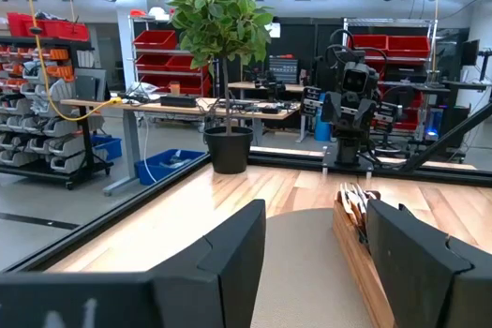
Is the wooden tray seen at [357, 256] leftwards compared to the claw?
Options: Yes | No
No
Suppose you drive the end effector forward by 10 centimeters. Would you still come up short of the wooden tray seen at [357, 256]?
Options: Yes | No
Yes
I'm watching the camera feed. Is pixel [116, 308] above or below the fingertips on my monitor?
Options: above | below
below
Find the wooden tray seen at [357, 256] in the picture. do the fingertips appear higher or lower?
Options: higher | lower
higher
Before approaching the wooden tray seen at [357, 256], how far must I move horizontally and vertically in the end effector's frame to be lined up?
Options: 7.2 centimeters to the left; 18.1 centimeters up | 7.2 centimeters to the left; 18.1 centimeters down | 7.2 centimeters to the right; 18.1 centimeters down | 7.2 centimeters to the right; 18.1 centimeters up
7.2 centimeters to the right; 18.1 centimeters down
